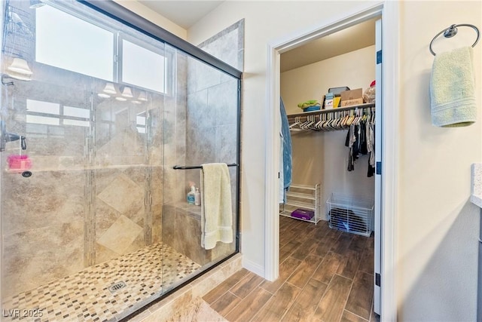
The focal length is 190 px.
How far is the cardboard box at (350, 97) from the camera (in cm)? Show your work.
Opposite edges: (340, 97), (363, 97)
Actual span ≈ 31.7 cm
Span in pixels = 363 - 340 = 23 px
Distance from the camera = focal length · actual span / span in pixels = 190 · 31.7 / 23 = 261.9 cm
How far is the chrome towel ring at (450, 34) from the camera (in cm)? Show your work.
Opposite edges: (429, 44), (480, 33)
Actual span ≈ 27.7 cm
Span in pixels = √((480 - 429)² + (44 - 33)²) = 52 px
Distance from the camera = focal length · actual span / span in pixels = 190 · 27.7 / 52 = 101.2 cm
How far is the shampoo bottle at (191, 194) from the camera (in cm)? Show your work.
Opposite edges: (192, 185), (192, 204)
Actual span ≈ 19.9 cm
Span in pixels = 204 - 185 = 19 px
Distance from the camera = focal length · actual span / span in pixels = 190 · 19.9 / 19 = 199.0 cm
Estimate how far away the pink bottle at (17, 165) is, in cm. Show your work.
Opposite edges: (7, 163), (31, 163)
Actual span ≈ 19.8 cm
Span in pixels = 31 - 7 = 24 px
Distance from the camera = focal length · actual span / span in pixels = 190 · 19.8 / 24 = 156.8 cm
